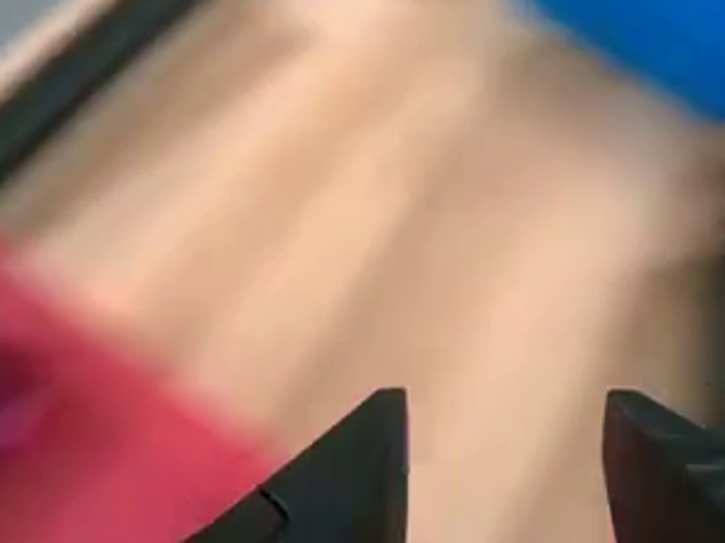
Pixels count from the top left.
**depth of point column 436, row 335
Don't use digits.**
thirty-one centimetres

**So how far away from us is point column 224, row 261 in this picture? Don't use digits.**
thirty-one centimetres

**Any idea how far point column 522, row 47 is from point column 517, row 342? Don't use digits.**
fifteen centimetres

**Point column 271, row 401 from point column 559, row 264, distance? Don't use digits.**
thirteen centimetres

**How far off is point column 517, row 342 from whoever took this picture? Don't use digits.**
thirty-two centimetres

**What's the spatial distance between point column 374, row 156 and point column 436, row 335? Don't use digits.**
eight centimetres

**Is point column 271, row 401 at a shallower depth than point column 374, row 156? True or false?**
true

**What distance is point column 522, row 47 from the camera at? Don't use digits.**
thirty-eight centimetres

